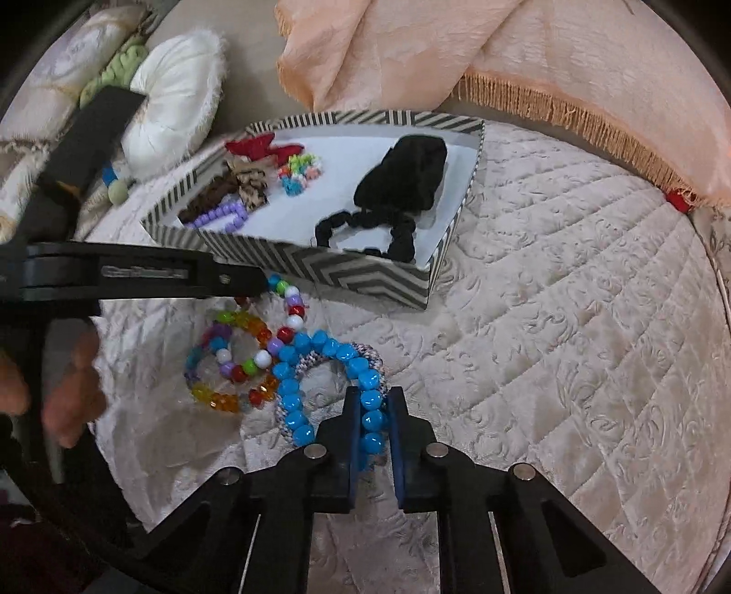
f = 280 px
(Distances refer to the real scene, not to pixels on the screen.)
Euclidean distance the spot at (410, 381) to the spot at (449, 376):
20 mm.
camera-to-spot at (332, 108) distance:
364 mm.
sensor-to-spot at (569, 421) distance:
109 mm.
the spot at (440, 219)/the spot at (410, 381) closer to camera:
The spot at (410, 381).
